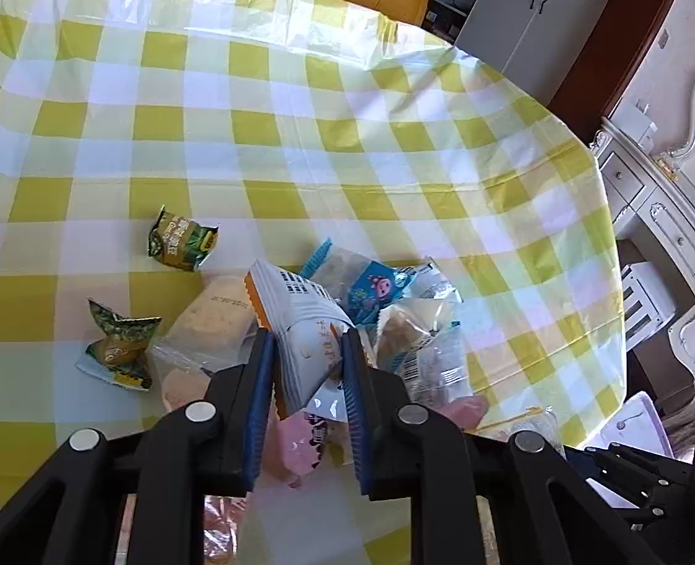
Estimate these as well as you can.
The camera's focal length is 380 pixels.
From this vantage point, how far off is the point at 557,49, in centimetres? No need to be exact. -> Roughly 149 centimetres
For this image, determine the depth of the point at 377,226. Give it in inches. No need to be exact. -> Roughly 16 inches
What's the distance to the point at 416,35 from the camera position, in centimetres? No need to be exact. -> Roughly 54 centimetres
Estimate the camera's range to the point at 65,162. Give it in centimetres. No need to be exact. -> Roughly 27 centimetres
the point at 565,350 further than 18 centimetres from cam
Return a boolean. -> True
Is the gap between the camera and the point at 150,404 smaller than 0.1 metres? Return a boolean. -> False
